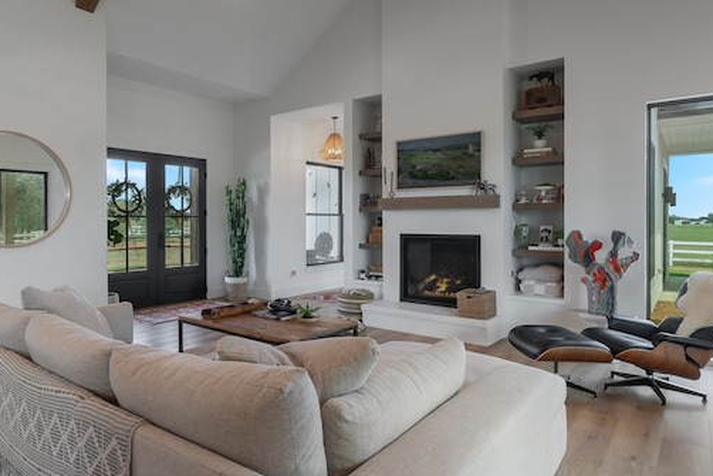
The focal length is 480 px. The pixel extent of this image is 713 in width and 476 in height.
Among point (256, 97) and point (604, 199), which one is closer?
point (604, 199)

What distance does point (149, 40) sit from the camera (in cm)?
525

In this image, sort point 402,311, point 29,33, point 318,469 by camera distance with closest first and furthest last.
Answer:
point 318,469, point 29,33, point 402,311

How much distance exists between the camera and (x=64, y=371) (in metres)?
1.65

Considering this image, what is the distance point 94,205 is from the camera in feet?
15.1

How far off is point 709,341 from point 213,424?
10.5 ft

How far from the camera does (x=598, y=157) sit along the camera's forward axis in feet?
15.2

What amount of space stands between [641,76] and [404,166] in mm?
2360

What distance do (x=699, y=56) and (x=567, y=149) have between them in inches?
47.6

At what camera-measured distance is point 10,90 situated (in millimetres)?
3952

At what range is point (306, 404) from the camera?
1.13 meters

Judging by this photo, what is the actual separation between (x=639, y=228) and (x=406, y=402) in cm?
384

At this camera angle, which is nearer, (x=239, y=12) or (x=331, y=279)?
(x=239, y=12)

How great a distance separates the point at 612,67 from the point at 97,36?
4.90m

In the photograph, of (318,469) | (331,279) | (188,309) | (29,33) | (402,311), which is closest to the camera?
(318,469)

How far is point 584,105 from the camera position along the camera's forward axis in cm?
468

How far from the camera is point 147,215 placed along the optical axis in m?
6.32

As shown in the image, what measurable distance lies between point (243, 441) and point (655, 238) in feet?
14.7

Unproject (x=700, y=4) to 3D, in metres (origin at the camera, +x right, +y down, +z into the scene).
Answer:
(2.82, -1.92, 4.11)

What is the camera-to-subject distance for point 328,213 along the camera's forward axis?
8.62m

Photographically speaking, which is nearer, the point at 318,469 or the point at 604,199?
the point at 318,469

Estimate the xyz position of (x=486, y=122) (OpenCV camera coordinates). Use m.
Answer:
(1.32, -1.18, 5.01)

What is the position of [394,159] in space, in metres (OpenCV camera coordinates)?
(0.43, -0.91, 5.61)
